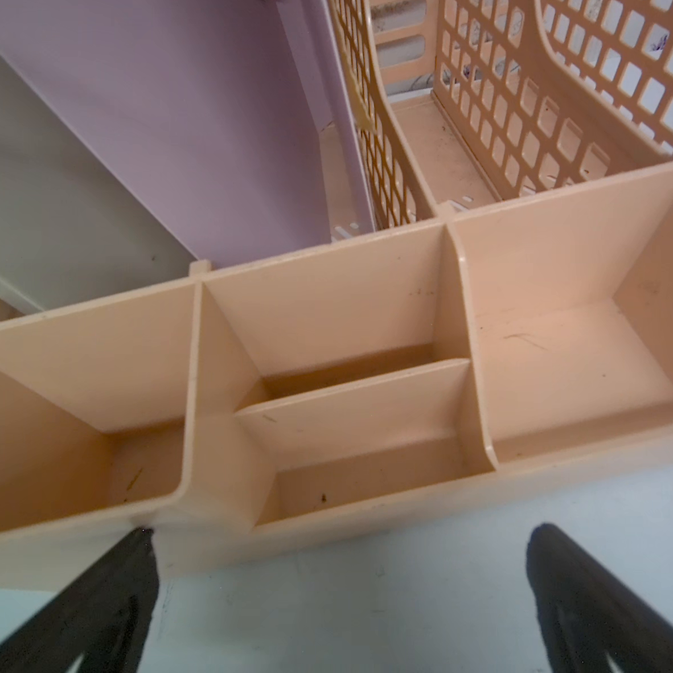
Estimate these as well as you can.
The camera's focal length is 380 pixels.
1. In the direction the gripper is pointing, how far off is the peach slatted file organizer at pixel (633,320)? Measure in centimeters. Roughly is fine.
8 cm in the pointing direction.
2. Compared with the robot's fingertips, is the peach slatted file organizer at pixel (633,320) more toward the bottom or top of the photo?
The peach slatted file organizer at pixel (633,320) is closer to the top edge than the robot's fingertips.
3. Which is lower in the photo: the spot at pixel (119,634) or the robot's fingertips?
In the photo, the spot at pixel (119,634) appears lower than the robot's fingertips.
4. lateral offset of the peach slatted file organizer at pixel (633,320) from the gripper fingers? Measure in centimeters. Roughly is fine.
My estimate is 12 cm to the right.
